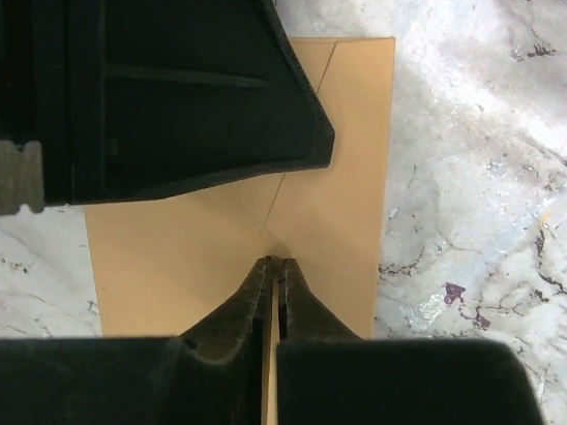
Question: Tell me the distance between the spot at (505, 134) and the spot at (561, 339).
[A] 3.8 cm [B] 1.8 cm [C] 8.3 cm [D] 0.8 cm
Answer: C

Question: Compute the depth of the spot at (72, 184) in camera coordinates.
[A] 6.8 cm [B] 4.5 cm
Answer: A

Question: Can you tell how far the spot at (213, 129) is from the camera?
[A] 9.6 cm [B] 19.8 cm
Answer: A

Question: Where along the depth axis is the spot at (505, 134), counting from the camera?
[A] 13.0 cm [B] 1.4 cm [C] 6.2 cm [D] 3.0 cm
Answer: A

Question: What distance is there between the spot at (209, 234) and the spot at (296, 194)?
[A] 6.7 cm [B] 3.6 cm
Answer: B

Question: Which is closer: the spot at (209, 234), the spot at (254, 102)?
[A] the spot at (209, 234) [B] the spot at (254, 102)
Answer: B

